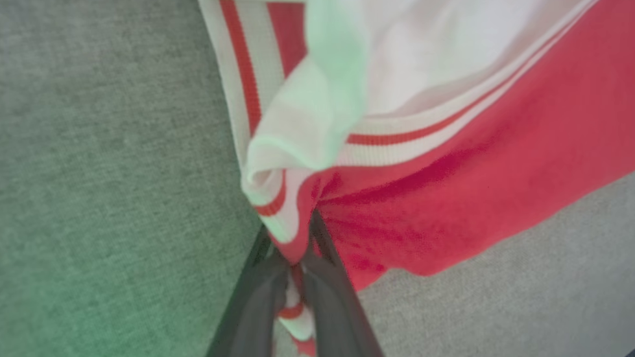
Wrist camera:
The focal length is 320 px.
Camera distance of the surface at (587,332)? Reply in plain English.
The distance from the camera to the surface at (587,332) is 18.9 centimetres.

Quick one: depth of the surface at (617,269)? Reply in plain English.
In camera coordinates, the surface at (617,269) has a depth of 18.1 centimetres.

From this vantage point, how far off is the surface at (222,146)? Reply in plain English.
Looking through the camera, the surface at (222,146) is about 8.9 centimetres away.

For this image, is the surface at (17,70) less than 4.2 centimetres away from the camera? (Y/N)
N

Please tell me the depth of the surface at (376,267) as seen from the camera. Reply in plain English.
The picture puts the surface at (376,267) at a depth of 11.1 centimetres.

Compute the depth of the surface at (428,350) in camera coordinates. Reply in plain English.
The distance between the lens and the surface at (428,350) is 13.8 centimetres.

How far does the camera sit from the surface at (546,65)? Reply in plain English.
The z-distance from the camera to the surface at (546,65) is 11.3 centimetres.

